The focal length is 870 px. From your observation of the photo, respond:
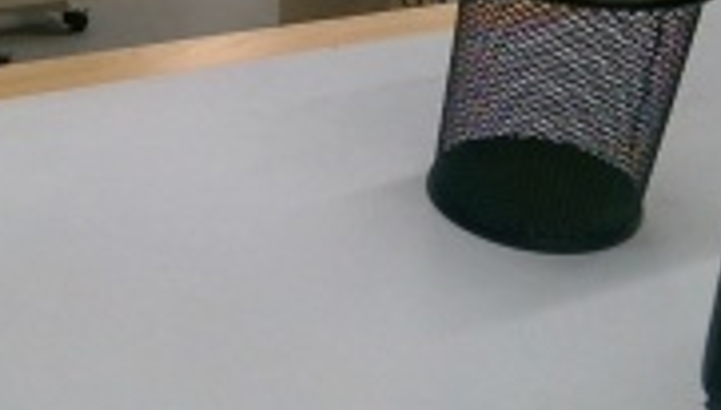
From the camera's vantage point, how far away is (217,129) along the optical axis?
0.400 m

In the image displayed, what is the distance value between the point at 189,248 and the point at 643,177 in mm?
167

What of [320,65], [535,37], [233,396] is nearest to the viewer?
[233,396]

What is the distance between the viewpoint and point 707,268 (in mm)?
335

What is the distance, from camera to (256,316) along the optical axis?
284 mm

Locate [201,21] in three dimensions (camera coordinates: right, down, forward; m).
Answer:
(-0.410, -0.471, 2.182)

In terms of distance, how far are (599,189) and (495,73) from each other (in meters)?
0.056

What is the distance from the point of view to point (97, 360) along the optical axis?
0.844 feet

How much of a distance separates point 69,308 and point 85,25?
6.663ft

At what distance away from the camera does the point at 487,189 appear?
33.2cm

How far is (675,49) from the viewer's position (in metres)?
0.307

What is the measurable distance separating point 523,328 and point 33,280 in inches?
6.49

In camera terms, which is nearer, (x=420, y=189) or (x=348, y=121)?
(x=420, y=189)

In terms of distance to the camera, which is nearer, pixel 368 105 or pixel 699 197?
pixel 699 197

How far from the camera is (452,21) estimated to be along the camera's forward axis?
60.9 cm

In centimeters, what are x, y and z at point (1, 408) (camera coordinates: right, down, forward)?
(-10.2, 5.8, 23.5)

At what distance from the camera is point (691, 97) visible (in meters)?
0.471

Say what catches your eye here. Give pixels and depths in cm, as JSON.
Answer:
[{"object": "cup", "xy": [571, 81], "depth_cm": 30.1}]
